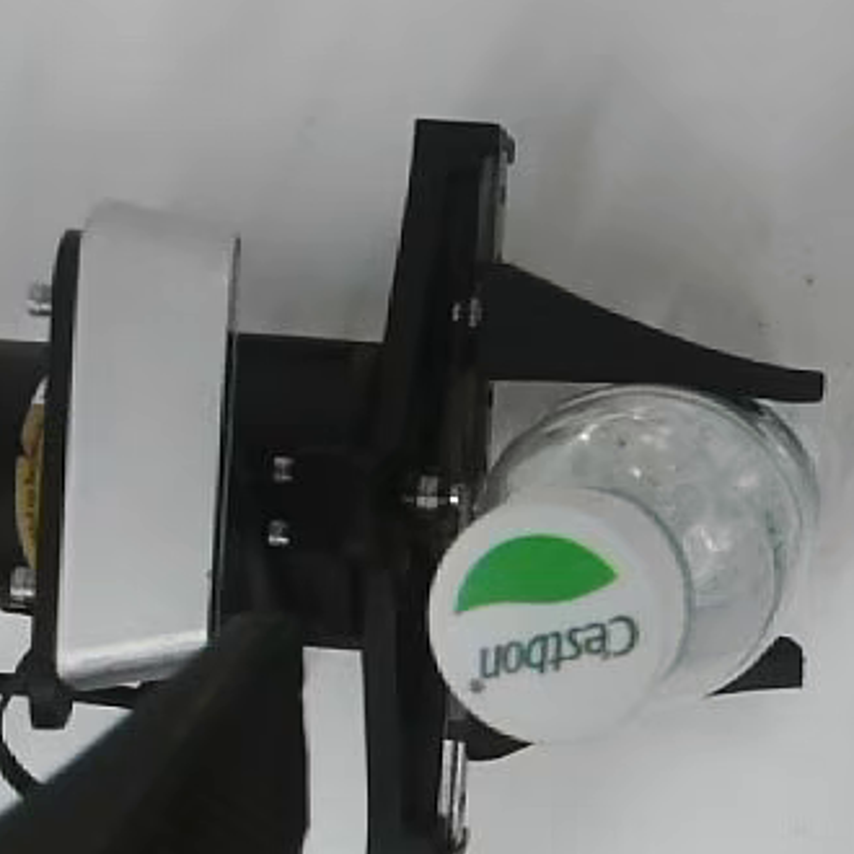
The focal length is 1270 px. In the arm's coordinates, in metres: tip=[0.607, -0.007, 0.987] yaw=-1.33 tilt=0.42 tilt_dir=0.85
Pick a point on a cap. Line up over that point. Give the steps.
Cap: pixel (557, 617)
Going straight down, the gripper lands at: (671, 624)
Offset right in the picture ≈ -0.013 m
Offset up in the picture ≈ 0.001 m
Picture right, in the arm's axes = (cos(yaw), sin(yaw)) = (cos(-1.33), sin(-1.33)) = (0.238, -0.971)
Picture up, in the arm's axes = (-sin(yaw), cos(yaw)) = (0.971, 0.238)
Move = offset right × picture right + offset up × picture up = -0.013 × (0.238, -0.971) + 0.001 × (0.971, 0.238) = (-0.002, 0.013) m
Goal = tip + move = (0.607, -0.007) + (-0.002, 0.013) = (0.605, 0.006) m
Distance to move = √((-0.002)² + 0.013²) = 0.013 m
Lined up before the move (within 0.02 m)? 0.013 < 0.02, so yes
